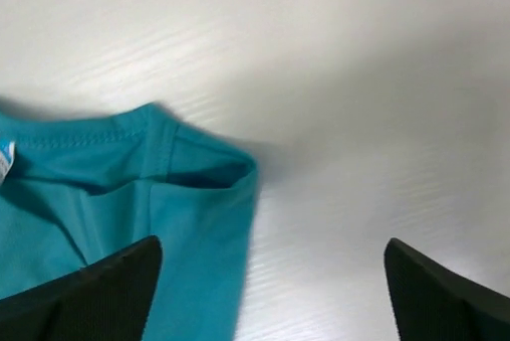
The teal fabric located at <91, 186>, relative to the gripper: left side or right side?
left
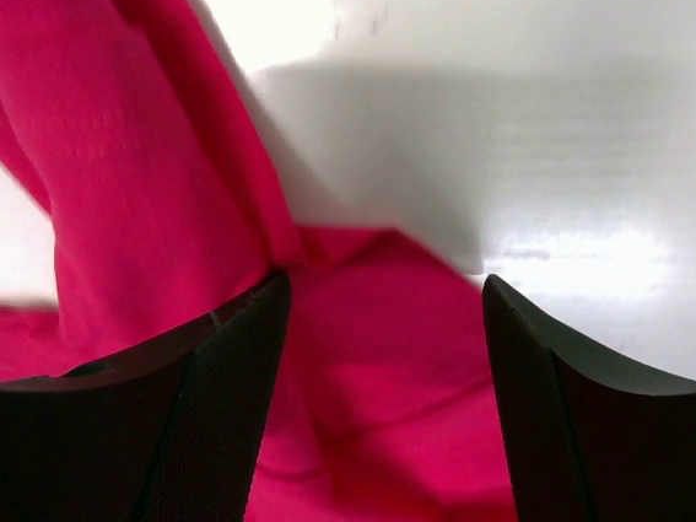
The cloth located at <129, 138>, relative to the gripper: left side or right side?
left
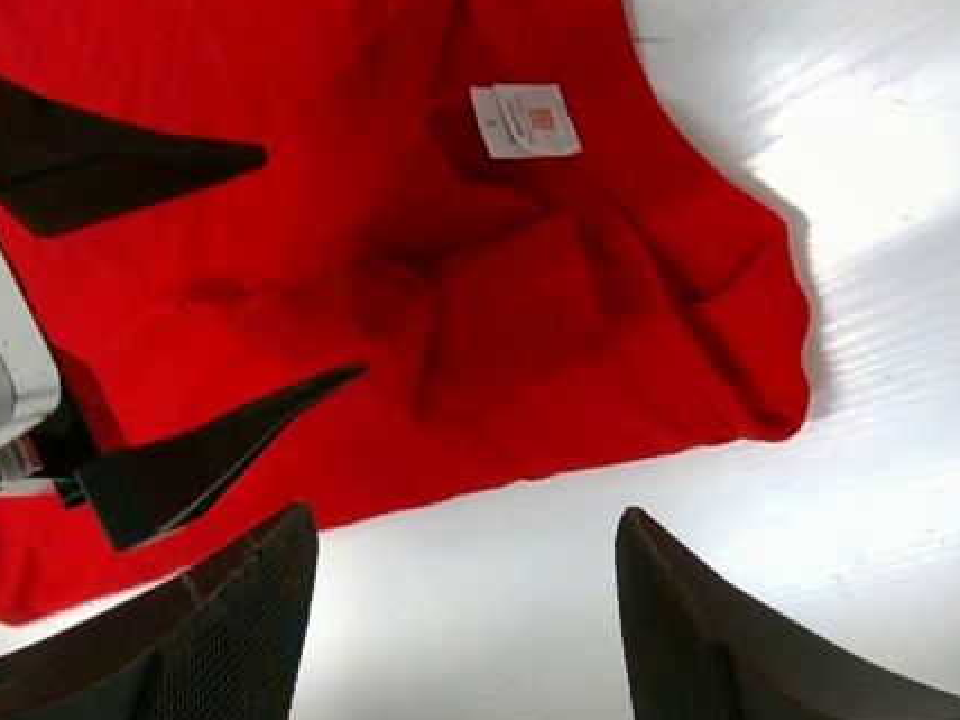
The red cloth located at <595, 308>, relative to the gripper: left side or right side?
right
